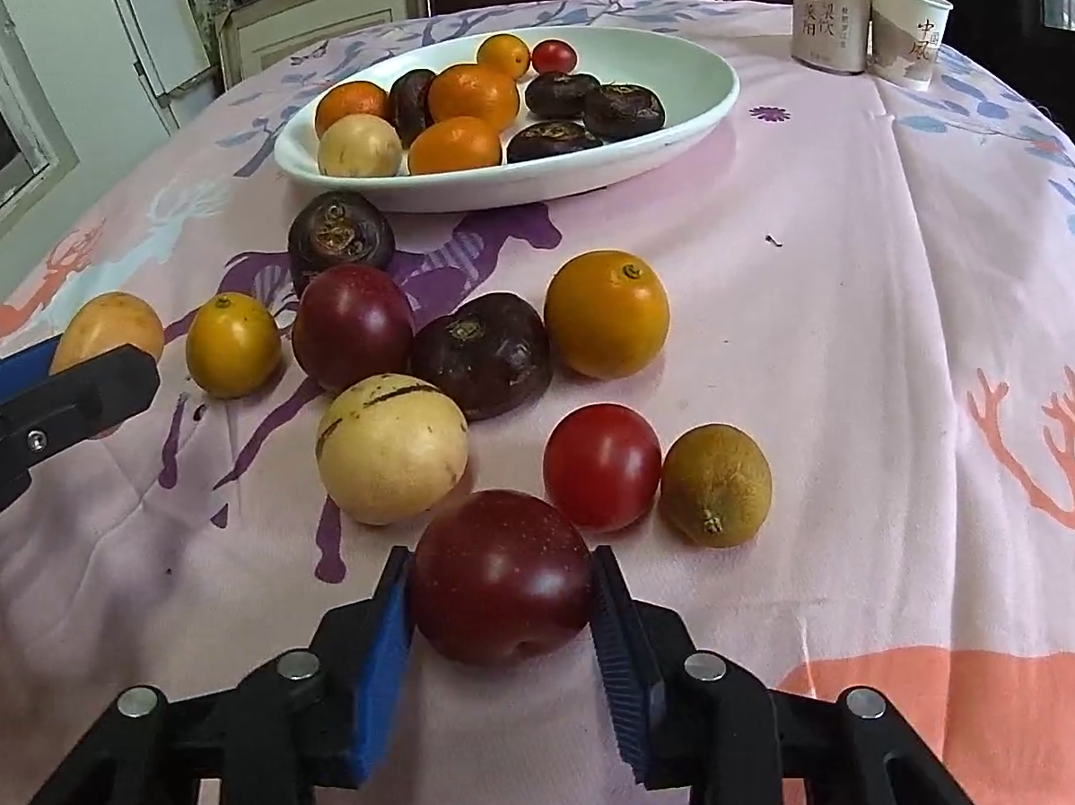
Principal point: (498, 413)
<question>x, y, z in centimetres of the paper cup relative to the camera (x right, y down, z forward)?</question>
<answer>[29.8, -29.4, 26.0]</answer>
